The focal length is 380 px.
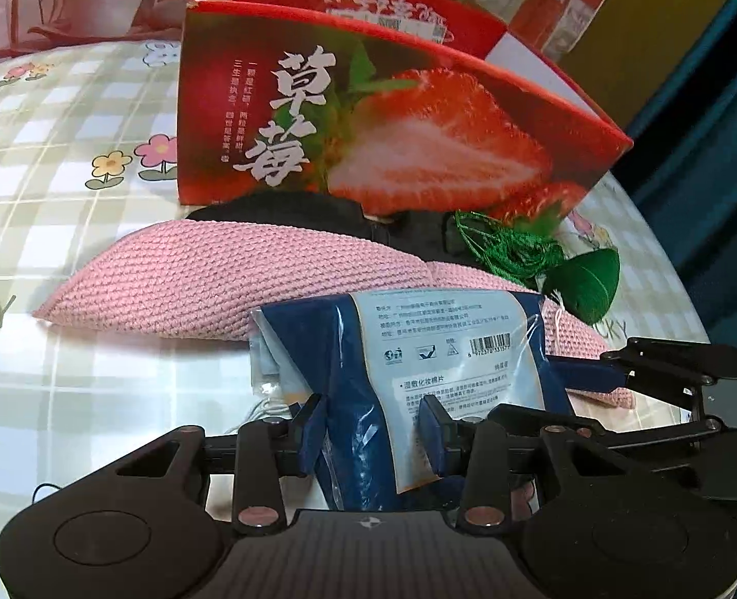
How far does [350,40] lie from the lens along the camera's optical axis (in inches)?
5.61

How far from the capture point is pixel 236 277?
0.16 metres

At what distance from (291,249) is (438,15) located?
0.32m

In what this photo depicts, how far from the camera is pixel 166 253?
0.15 m

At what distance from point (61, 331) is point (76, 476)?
0.07 metres

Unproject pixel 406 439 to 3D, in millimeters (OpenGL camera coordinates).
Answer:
(13, -48, -127)

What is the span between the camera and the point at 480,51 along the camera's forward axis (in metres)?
0.35

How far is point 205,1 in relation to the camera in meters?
0.11

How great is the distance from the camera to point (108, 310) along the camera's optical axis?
13.5cm

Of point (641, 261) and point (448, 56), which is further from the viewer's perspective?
point (641, 261)

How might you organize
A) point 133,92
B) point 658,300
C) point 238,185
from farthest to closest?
point 658,300, point 133,92, point 238,185

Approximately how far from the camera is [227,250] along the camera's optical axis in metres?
0.16

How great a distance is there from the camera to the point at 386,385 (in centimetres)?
13.1

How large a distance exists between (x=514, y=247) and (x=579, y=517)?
0.23 m

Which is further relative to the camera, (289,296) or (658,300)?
(658,300)

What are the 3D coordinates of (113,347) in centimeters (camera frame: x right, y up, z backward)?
(-12.1, -2.2, -15.2)

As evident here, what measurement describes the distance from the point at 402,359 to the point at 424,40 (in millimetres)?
145
